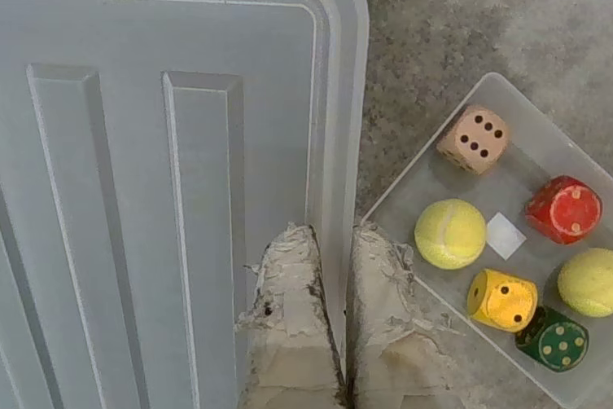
- Tell me if the tennis ball at x=452, y=226 would slide into a 5 inches opening without touching the sides. Yes or no?
- yes
- I'd like to know the width of the red die at x=564, y=208.
- 2.2 inches
- gripper aperture needed for the dark green die at x=553, y=336?
- 2.2 inches
- Can you estimate how wide the yellow die at x=502, y=294 actually is?
- 2.4 inches
